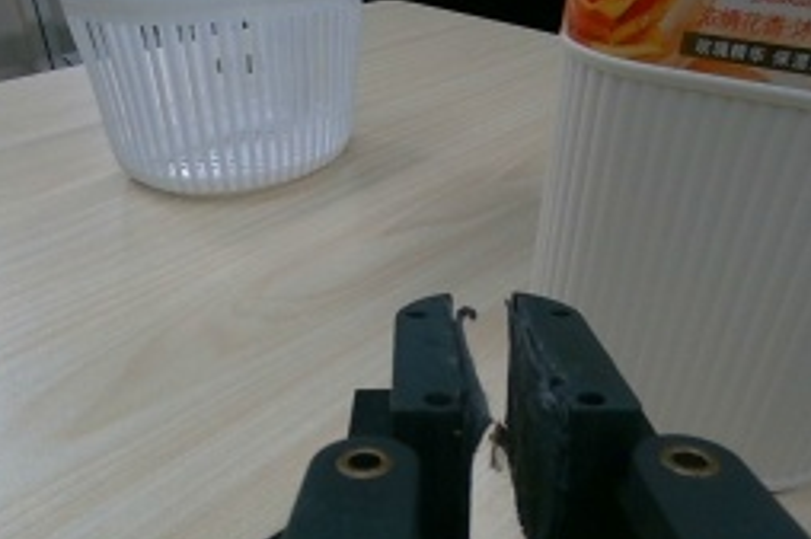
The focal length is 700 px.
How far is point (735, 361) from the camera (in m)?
0.191
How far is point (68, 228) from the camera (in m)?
0.312
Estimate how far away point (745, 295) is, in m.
0.182
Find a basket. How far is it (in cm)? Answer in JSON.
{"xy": [218, 33], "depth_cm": 29.1}
